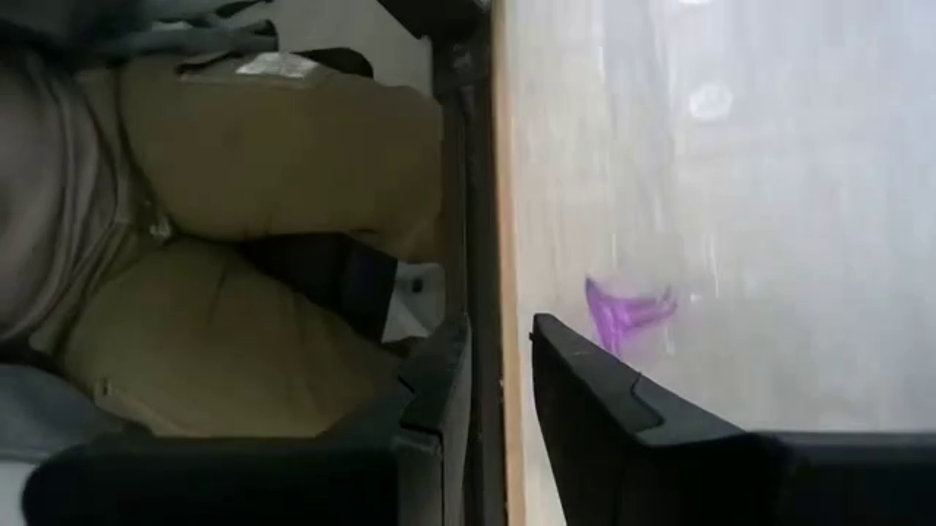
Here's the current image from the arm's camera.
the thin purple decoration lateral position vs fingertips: 3.3 cm right
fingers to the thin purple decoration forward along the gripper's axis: 2.4 cm
